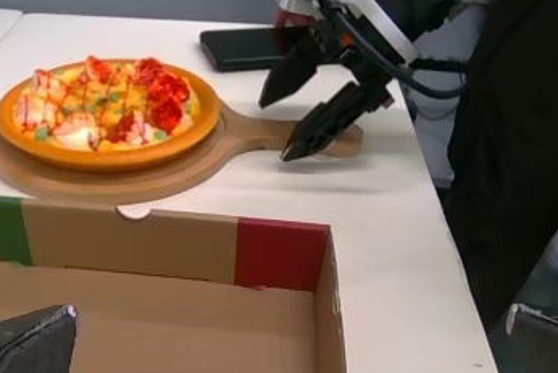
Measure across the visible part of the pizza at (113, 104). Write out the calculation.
Real span ≈ 13.2 cm
Edges: (15, 104), (200, 104)
Apparent span = 200 − 15 = 185 px
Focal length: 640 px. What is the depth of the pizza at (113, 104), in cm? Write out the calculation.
Depth = focal length × real span ÷ apparent span = 640 × 13.2 ÷ 185 = 45.7 cm
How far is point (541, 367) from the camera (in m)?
0.094
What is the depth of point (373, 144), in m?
0.489
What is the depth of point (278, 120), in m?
0.490
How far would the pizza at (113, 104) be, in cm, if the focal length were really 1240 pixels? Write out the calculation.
Depth = focal length × real span ÷ apparent span = 1240 × 13.2 ÷ 185 = 88.5 cm
